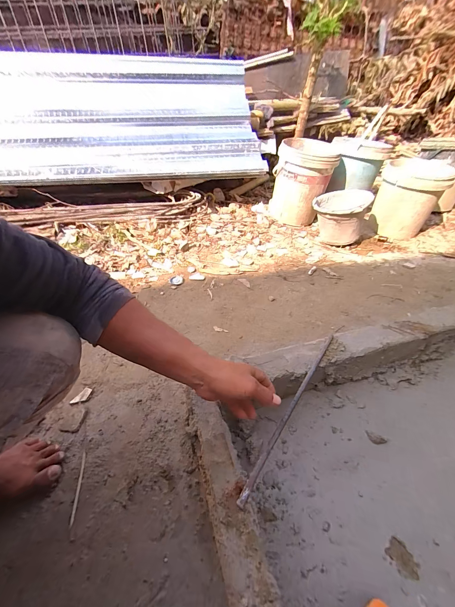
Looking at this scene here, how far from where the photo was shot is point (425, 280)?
104.0 centimetres

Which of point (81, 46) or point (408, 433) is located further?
point (81, 46)

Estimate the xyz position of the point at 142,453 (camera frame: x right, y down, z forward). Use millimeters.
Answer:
(-185, 326, 541)

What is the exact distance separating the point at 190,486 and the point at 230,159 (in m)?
1.659

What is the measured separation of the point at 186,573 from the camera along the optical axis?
15.60 inches

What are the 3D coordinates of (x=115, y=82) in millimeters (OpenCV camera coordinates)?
(-733, -1443, 1629)

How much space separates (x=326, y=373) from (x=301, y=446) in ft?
0.566

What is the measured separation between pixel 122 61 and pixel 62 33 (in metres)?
0.435

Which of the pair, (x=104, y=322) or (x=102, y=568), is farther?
(x=102, y=568)

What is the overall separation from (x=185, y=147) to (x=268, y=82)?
3.534 ft

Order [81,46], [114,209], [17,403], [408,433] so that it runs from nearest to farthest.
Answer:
[17,403]
[408,433]
[114,209]
[81,46]

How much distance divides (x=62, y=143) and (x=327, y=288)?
1704mm

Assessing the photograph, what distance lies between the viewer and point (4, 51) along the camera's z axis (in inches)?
63.77

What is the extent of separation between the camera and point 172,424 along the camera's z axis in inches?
22.73

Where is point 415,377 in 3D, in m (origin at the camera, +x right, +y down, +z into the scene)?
(0.515, 0.202, 0.679)

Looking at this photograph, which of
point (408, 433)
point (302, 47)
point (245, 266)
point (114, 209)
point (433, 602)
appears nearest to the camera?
point (433, 602)

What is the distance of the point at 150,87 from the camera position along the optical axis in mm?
1672

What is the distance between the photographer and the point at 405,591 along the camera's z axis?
0.393 metres

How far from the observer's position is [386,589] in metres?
0.396

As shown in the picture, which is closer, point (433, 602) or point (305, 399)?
point (433, 602)

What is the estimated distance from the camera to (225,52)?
6.901 feet

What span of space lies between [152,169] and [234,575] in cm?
159.5

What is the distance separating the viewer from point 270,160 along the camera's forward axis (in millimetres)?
2060
